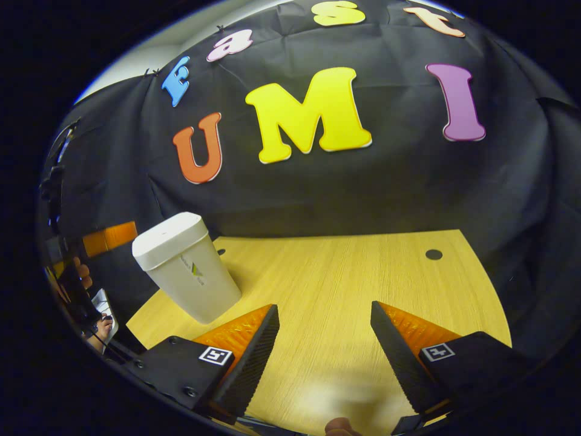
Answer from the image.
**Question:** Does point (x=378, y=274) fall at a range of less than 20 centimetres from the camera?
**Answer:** no

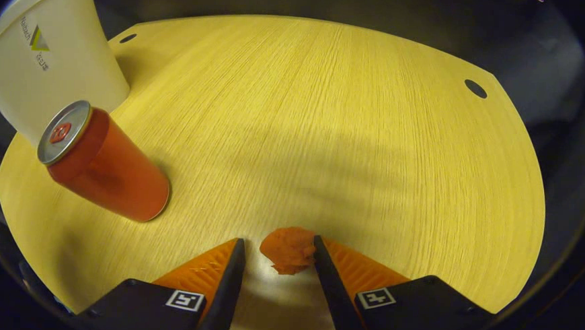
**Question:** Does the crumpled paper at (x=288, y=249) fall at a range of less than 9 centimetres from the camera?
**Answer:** no

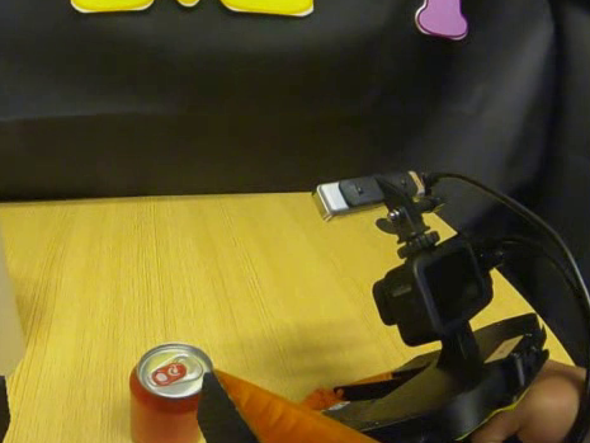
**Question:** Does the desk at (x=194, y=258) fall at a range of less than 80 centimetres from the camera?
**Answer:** yes

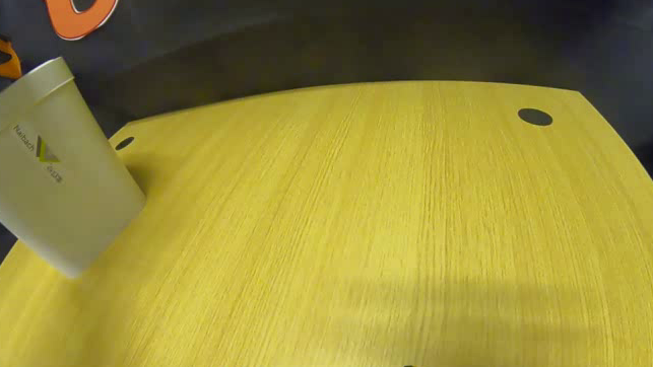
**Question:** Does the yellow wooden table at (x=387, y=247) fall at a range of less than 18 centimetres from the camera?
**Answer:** no

